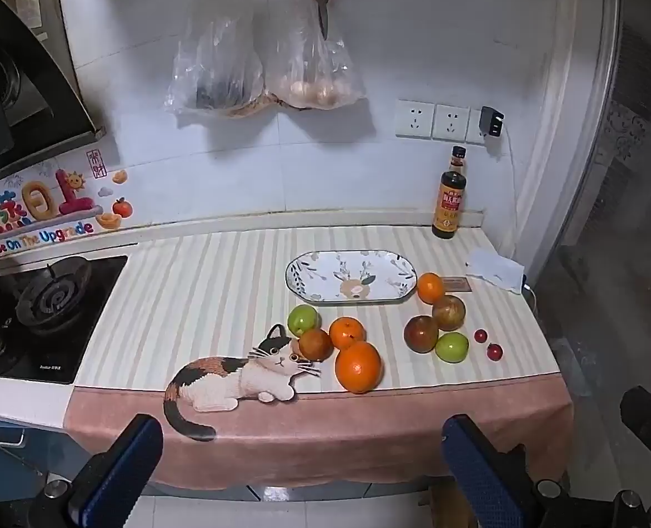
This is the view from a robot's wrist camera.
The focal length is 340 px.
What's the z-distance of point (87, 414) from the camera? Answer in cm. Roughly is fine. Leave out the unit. 46
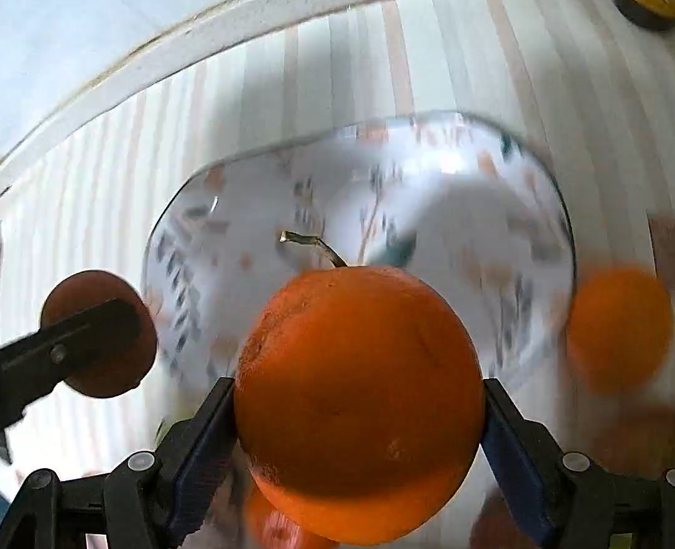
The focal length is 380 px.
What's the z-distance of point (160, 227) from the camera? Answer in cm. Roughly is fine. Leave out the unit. 29
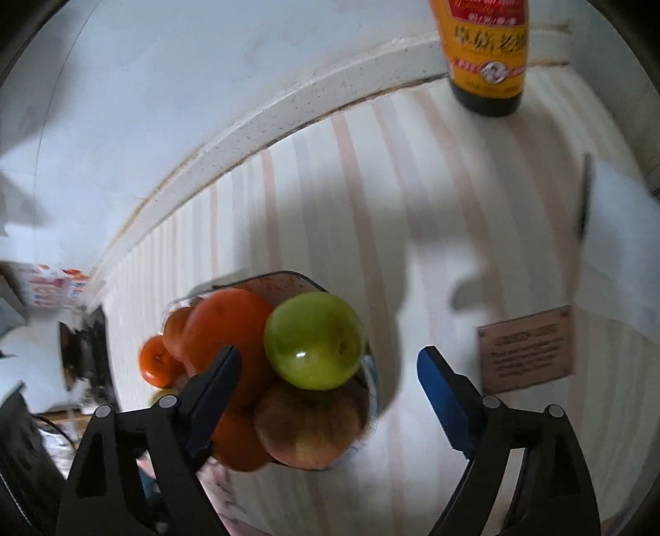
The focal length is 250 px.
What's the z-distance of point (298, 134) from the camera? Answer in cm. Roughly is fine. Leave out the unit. 21
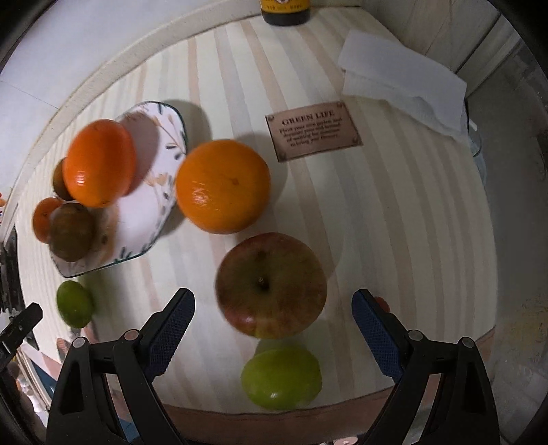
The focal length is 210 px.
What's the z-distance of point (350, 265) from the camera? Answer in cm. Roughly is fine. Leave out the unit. 15
